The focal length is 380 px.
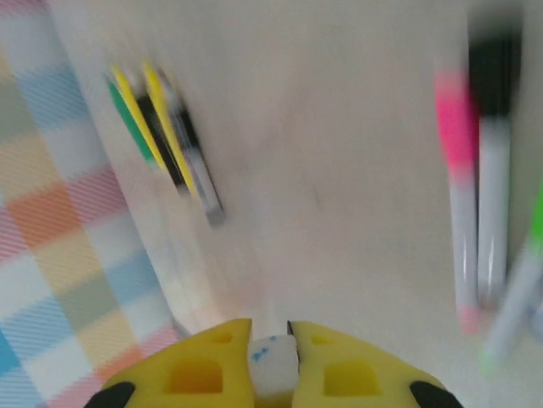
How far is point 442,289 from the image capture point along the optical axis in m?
0.186

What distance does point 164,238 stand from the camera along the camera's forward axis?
550mm

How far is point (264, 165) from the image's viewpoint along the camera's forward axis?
0.264 meters

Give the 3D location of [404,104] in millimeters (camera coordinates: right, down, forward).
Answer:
(56, -42, 161)

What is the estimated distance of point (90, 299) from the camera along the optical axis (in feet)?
2.222

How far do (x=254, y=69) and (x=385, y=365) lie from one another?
198mm

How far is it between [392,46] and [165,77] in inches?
9.05

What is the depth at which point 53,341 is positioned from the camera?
0.650m

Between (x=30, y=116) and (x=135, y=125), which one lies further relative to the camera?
(x=30, y=116)

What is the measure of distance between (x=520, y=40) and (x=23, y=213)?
0.672 m

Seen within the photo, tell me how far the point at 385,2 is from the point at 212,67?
146 mm

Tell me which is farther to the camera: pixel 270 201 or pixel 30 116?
pixel 30 116

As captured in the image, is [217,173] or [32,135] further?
[32,135]

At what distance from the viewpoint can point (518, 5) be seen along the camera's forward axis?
0.383 feet

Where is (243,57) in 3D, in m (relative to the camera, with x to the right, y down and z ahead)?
(-0.017, -0.090, 0.233)

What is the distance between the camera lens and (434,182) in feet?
0.544

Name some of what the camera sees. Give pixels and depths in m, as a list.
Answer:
- pink cap (456,118): 0.138 m

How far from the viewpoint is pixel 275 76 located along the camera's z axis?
0.714ft
